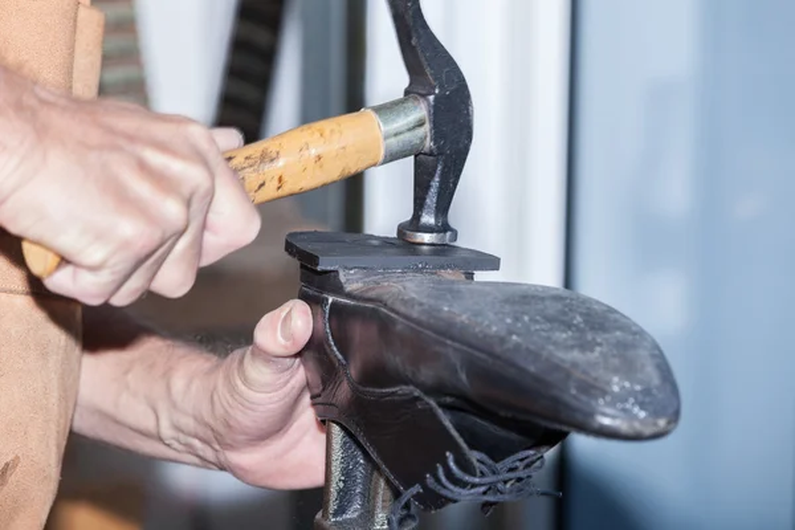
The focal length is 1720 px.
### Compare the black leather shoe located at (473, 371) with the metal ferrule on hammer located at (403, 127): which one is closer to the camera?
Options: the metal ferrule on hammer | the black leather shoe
the black leather shoe

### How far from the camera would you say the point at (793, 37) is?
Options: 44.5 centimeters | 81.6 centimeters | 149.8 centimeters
149.8 centimeters

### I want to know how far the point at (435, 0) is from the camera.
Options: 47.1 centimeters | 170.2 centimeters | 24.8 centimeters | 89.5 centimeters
170.2 centimeters

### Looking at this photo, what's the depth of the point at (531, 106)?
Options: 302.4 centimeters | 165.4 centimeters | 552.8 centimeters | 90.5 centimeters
165.4 centimeters

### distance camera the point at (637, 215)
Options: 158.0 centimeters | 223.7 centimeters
158.0 centimeters

